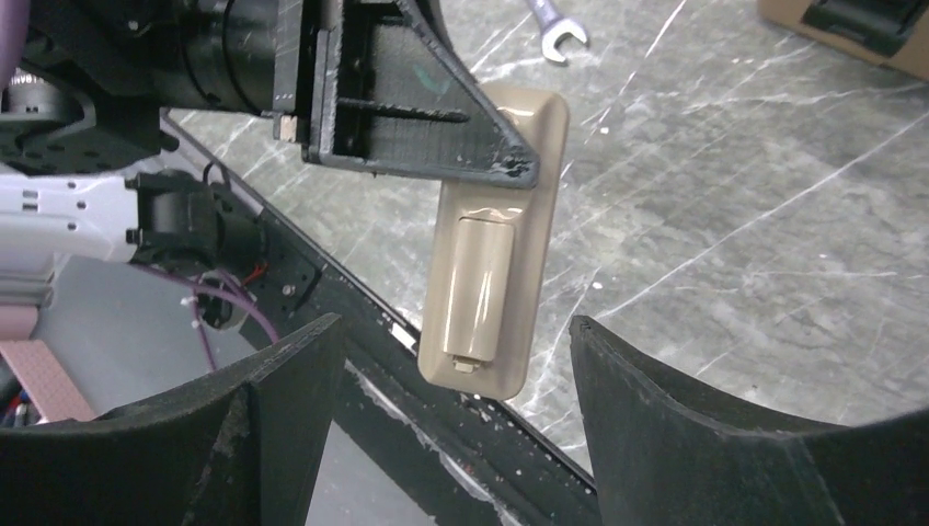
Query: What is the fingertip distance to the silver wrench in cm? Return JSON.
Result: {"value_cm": 40.4}
